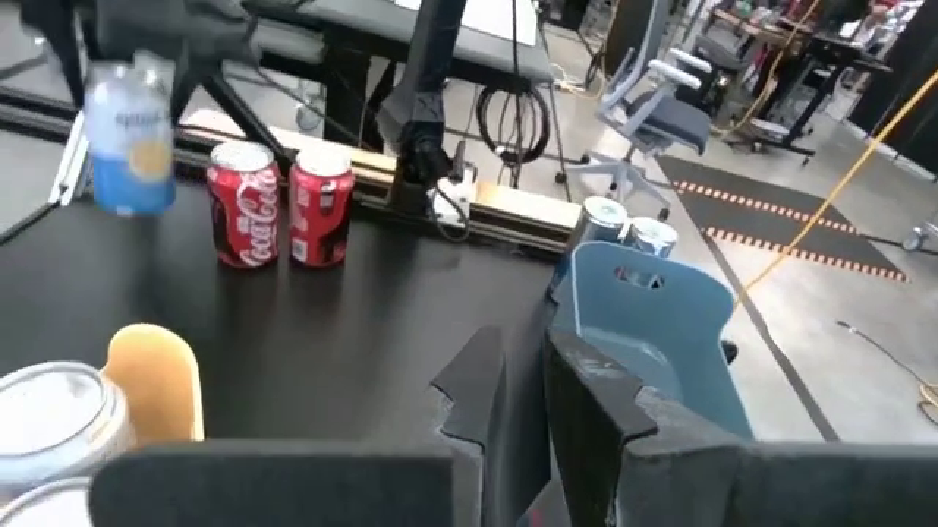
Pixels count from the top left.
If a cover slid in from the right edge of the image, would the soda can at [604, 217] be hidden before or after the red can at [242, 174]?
before
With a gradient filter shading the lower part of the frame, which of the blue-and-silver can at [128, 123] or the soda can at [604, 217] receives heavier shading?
the soda can
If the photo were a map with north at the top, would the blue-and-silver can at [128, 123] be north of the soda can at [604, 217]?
yes
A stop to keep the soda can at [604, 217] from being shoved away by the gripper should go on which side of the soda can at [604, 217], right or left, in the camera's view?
right
